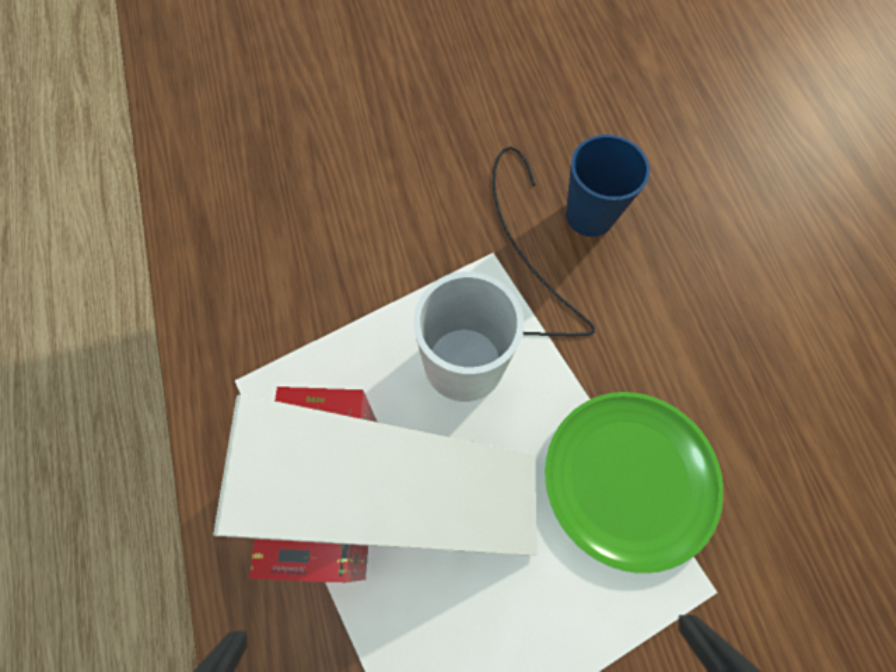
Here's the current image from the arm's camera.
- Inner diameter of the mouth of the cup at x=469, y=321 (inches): 2.9
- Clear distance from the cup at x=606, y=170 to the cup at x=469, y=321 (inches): 5.0
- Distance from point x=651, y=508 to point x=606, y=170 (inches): 12.3
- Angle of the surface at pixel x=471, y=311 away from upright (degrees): 3
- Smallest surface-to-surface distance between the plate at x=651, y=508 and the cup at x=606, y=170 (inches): 6.3
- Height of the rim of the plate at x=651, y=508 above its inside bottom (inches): 0.3
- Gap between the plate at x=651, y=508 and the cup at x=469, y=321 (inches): 2.5
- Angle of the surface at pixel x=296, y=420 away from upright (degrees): 51
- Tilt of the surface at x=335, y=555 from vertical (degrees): 90
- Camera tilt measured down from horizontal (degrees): 69
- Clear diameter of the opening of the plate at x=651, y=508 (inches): 5.5
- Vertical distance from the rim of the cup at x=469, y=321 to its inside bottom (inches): 3.8
